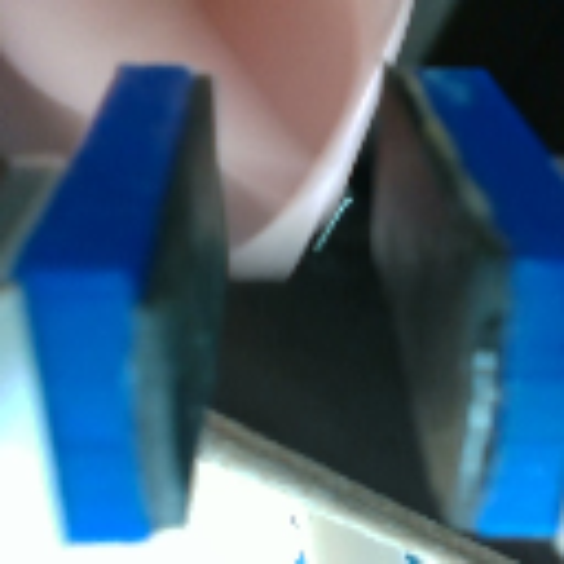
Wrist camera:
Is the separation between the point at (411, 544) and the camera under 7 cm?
Nope.
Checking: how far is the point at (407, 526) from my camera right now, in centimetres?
It's roughly 18.0 cm from the lens.
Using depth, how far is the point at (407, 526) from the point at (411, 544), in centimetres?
They're about 0.5 cm apart.
